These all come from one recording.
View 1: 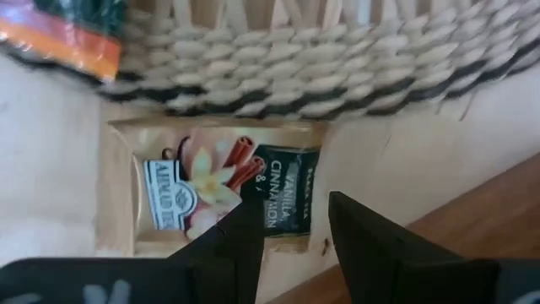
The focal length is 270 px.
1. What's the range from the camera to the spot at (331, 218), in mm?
101 mm
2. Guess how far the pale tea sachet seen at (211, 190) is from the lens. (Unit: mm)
104 mm
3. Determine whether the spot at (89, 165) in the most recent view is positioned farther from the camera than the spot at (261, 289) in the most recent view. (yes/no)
No
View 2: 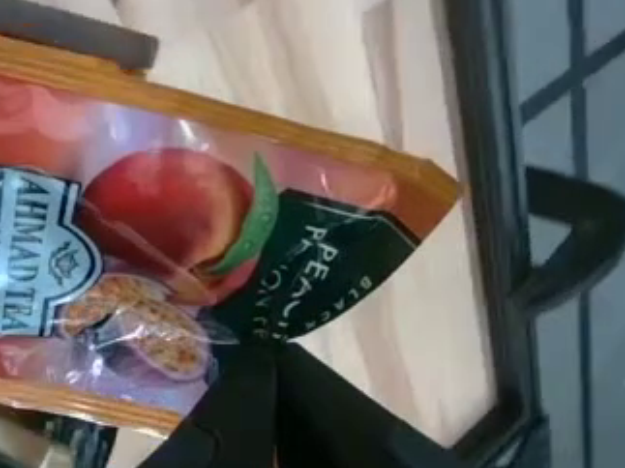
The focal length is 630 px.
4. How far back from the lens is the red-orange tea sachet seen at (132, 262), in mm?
95 mm
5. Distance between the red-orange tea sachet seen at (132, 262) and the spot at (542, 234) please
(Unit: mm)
344 mm
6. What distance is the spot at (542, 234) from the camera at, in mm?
399 mm
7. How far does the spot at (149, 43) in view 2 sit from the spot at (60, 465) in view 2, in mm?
107 mm
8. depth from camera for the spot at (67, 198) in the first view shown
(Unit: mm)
113 mm
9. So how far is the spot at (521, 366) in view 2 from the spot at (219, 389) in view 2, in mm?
377 mm
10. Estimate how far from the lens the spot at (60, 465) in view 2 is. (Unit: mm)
148 mm
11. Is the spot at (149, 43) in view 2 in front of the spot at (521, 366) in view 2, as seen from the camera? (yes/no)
Yes
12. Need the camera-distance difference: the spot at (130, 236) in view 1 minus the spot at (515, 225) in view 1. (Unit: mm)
27 mm
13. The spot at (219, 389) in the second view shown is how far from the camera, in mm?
82 mm
